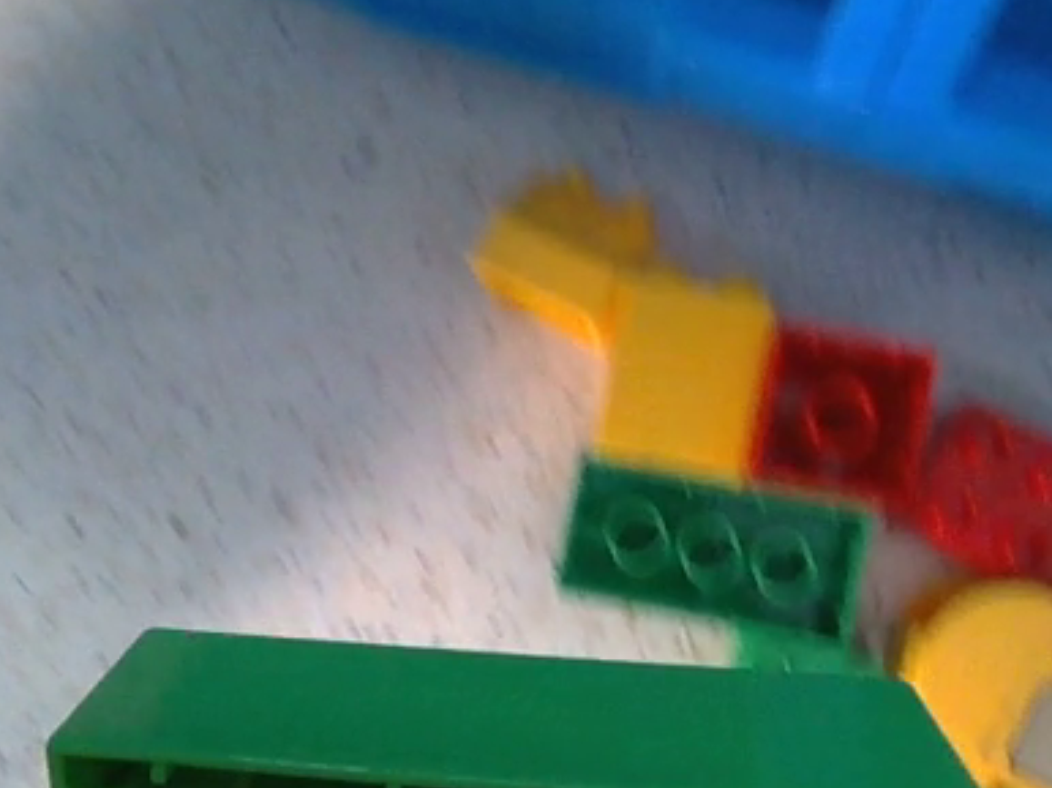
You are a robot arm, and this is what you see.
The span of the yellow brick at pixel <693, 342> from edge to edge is 1.2 in.
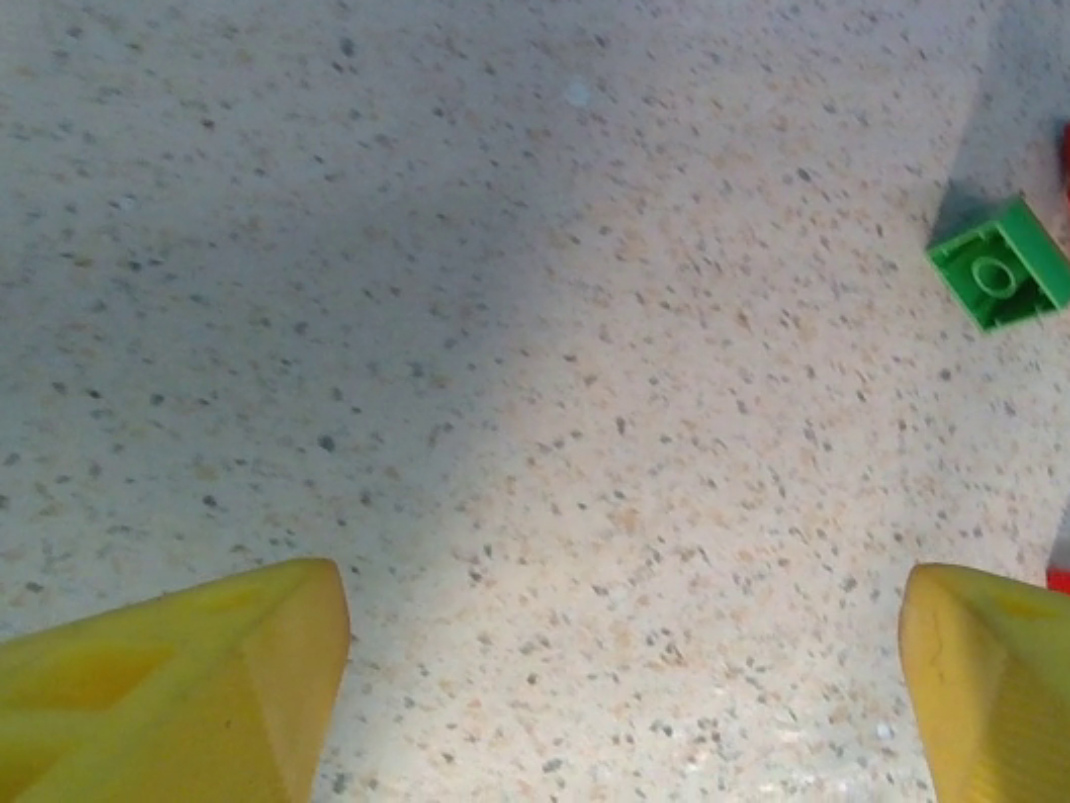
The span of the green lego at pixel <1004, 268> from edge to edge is 1.3 in.
